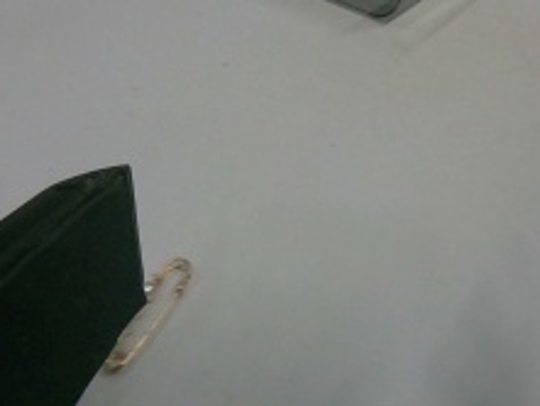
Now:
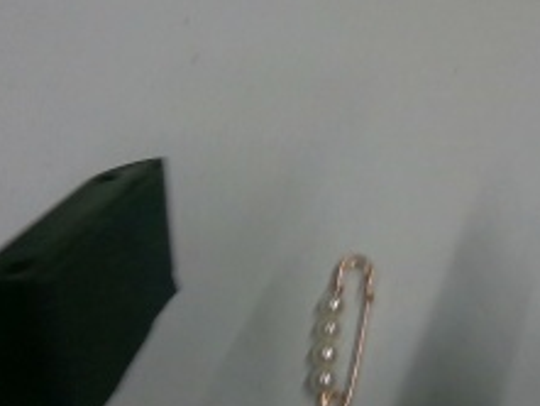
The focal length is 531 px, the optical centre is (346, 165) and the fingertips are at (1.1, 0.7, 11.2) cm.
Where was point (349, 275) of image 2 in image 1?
[168, 276]
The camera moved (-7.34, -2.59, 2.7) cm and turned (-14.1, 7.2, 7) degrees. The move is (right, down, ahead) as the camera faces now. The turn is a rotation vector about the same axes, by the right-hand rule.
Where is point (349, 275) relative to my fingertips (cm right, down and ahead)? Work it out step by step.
Match in image 1: (168, 276)
Lens distortion: small
Corrected for the turn = (168, 276) rotated by (14.1, -7.2, -7) degrees = (103, 171)
Disparity in x = 103 - 349 = -246 px
Pixels from centre = 103 - 346 = -243 px
Depth = (focal length * move right - pixels from centre * move ahead) / disparity = (531 * (-7.34) - (-243) * 2.7) / (-246) = (-3897.54 - (-656.1)) / (-246) = -3241.44 / (-246) = 13.2 cm
Right of the camera = (x - centre x) * depth / focal length = (349 - 346) * 13.2 / 531 = 0.1 cm
Down from the camera = (y - centre y) * depth / focal length = (275 - 165) * 13.2 / 531 = 2.7 cm
From the fingertips = (right, down, depth) - fingertips = (0.1, 2.7, 13.2) - (1.1, 0.7, 11.2) = (-1.0, 2.0, 2.0) cm
Between the fingers? no
